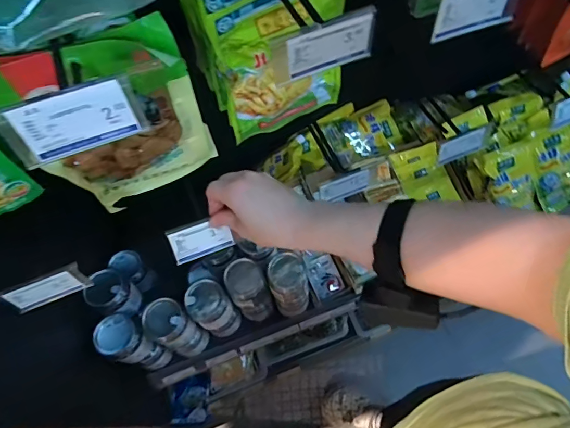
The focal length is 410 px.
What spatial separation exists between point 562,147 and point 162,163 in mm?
947

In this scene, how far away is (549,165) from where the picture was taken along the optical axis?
945 mm

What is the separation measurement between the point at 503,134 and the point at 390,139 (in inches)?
11.20

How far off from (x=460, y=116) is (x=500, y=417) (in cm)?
80.7

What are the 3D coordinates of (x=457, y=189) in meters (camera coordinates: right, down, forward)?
(0.426, -0.061, 0.999)

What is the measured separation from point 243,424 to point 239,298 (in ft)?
2.336

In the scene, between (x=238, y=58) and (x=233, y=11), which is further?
(x=238, y=58)

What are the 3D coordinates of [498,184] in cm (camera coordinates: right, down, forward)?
(47.9, -6.6, 89.7)

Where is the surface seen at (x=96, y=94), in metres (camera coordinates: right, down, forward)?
(-0.117, -0.075, 0.260)

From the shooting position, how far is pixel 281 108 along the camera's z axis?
460mm

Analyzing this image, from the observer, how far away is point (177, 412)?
1.101m

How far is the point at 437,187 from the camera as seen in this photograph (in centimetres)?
102.7

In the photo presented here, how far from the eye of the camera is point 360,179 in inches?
20.15

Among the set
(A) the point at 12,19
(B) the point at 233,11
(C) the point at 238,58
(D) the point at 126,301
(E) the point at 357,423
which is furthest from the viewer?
(E) the point at 357,423

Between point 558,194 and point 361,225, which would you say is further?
point 558,194

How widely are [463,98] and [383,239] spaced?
0.948 meters

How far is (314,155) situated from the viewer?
985mm

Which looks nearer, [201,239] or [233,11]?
[233,11]

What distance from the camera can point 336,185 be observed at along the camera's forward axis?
0.497 metres

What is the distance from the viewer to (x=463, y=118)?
3.354 feet

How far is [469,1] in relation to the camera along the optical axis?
0.295 m

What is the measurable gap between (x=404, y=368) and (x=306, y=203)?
1147 mm

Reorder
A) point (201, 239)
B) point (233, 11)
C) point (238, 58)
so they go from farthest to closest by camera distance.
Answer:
1. point (201, 239)
2. point (238, 58)
3. point (233, 11)
